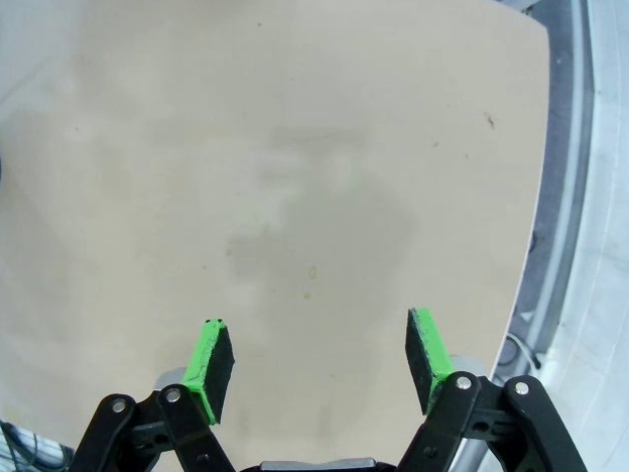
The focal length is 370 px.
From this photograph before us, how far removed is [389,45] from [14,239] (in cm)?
42.5

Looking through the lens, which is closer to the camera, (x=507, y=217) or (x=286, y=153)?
(x=286, y=153)

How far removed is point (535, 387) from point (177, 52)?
344 mm

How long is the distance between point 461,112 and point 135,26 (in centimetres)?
31.9

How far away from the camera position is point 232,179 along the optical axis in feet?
1.008

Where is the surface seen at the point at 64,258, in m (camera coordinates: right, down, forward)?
(-0.249, 0.021, 0.304)

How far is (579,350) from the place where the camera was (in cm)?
95.6

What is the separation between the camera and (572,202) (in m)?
1.070

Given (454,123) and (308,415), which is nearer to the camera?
(454,123)

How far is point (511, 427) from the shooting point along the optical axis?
87 mm

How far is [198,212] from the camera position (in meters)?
0.309

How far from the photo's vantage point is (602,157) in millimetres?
978

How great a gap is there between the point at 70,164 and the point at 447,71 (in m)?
0.370

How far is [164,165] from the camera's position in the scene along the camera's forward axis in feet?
0.985

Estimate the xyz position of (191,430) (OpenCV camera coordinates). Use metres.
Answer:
(-0.032, 0.049, 0.081)

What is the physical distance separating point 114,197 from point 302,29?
0.748ft

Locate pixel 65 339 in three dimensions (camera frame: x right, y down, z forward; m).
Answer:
(-0.267, 0.109, 0.316)

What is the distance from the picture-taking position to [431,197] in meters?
0.324

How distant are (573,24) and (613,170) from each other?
0.796 metres

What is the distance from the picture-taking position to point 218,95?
11.61 inches
